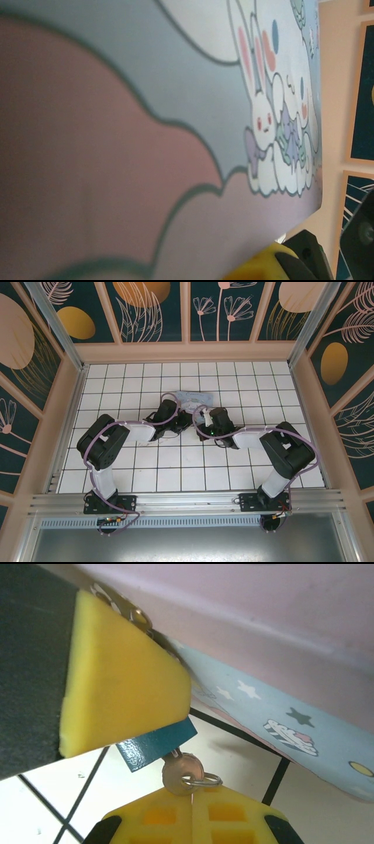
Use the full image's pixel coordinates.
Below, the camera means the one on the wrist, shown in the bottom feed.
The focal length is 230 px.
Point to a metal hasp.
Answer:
(138,617)

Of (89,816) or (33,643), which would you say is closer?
(33,643)

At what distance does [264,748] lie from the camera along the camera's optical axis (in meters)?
0.116

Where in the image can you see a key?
(181, 775)

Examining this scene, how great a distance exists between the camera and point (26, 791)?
167mm

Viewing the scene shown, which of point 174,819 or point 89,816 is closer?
point 174,819

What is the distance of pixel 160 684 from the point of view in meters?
0.063

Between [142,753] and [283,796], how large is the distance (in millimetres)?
71

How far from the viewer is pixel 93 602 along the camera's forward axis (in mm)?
46

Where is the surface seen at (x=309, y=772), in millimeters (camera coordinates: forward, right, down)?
(105, 56, 30)

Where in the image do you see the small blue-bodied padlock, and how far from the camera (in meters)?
[154, 744], 0.077 meters

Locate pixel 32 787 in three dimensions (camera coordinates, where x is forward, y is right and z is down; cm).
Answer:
(16.6, -11.2, 5.9)

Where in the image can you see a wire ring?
[205, 781]

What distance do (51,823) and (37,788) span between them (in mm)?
28

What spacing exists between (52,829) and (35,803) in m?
0.025

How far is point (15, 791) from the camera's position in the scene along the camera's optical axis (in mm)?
172

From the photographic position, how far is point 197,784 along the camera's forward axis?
7.9 cm

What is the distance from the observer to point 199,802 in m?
0.071

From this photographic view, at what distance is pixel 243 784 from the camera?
4.48 inches

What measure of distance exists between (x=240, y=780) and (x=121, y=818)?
0.069 m

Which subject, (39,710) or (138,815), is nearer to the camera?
(39,710)
